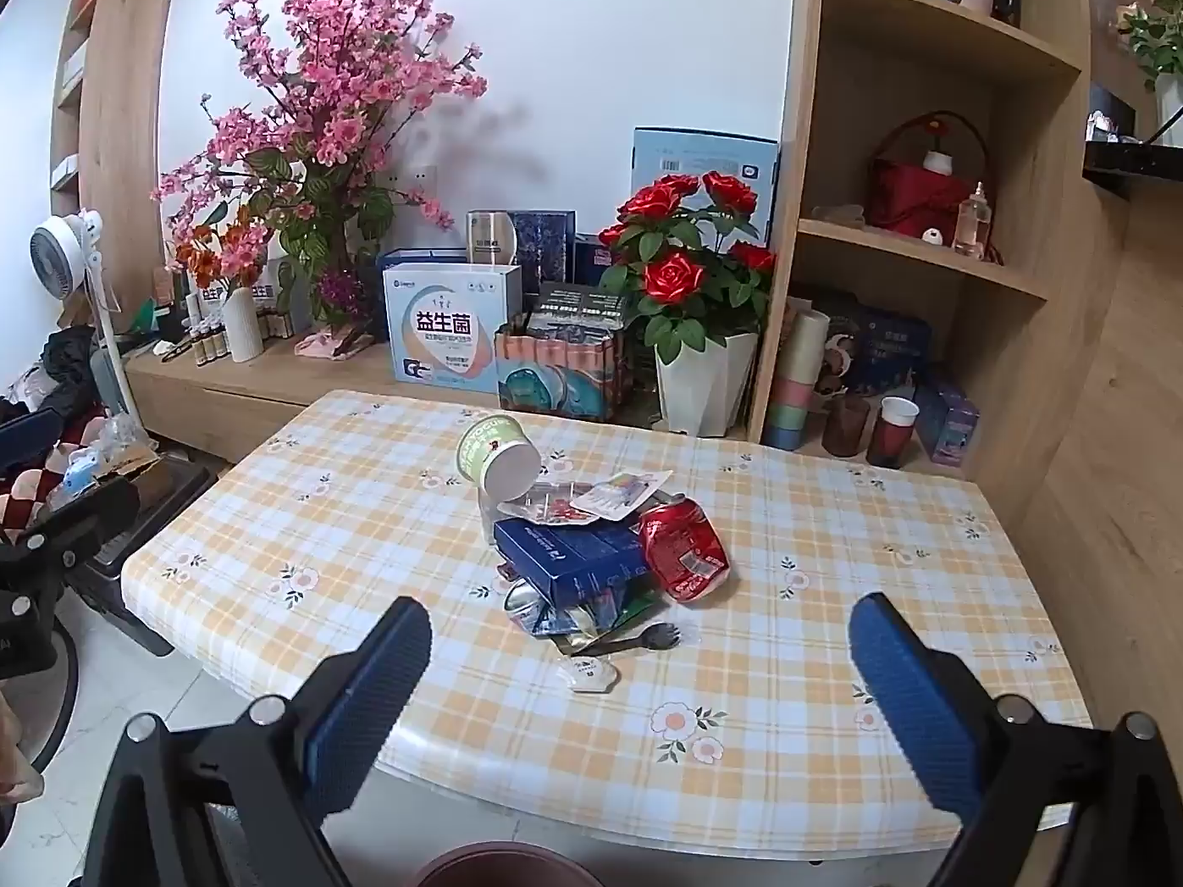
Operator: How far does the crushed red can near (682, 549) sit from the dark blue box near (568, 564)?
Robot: 12.2 cm
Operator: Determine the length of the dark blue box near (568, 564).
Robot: 13.1 cm
